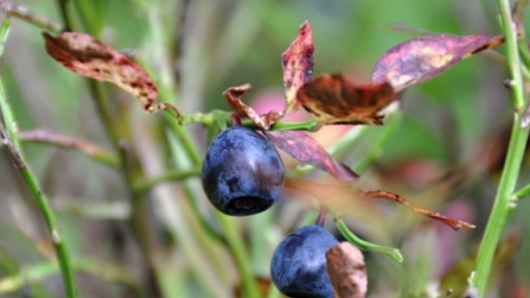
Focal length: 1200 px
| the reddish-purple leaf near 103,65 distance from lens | 104mm |
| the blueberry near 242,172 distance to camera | 102mm |
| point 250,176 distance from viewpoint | 103mm |
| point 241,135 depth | 103mm |
